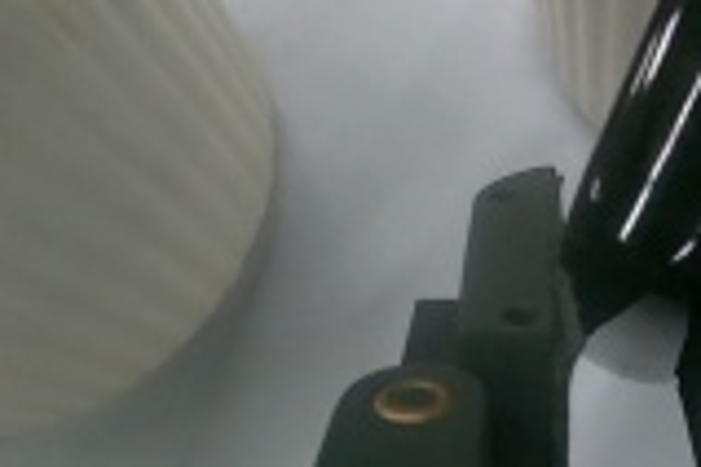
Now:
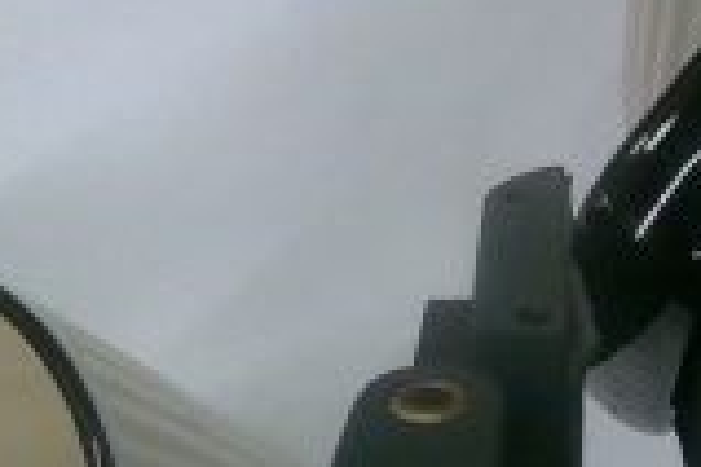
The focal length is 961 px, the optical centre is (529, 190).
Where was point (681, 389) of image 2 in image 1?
on the gripper
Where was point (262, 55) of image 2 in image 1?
out of view
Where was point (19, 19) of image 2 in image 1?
out of view
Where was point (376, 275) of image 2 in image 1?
out of view
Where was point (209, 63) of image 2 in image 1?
out of view
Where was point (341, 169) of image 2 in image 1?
out of view
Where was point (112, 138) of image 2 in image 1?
out of view
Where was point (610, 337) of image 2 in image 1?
on the gripper
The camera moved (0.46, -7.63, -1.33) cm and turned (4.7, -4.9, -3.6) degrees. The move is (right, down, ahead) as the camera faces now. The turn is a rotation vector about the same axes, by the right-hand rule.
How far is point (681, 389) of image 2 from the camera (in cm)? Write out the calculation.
Same point in image 1: it moves with the camera, so can't triangulate
Depth by eye: about 8.7 cm
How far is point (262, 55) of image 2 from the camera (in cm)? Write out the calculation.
Same point in image 1: out of view, so can't triangulate
Depth by eye: about 24.3 cm
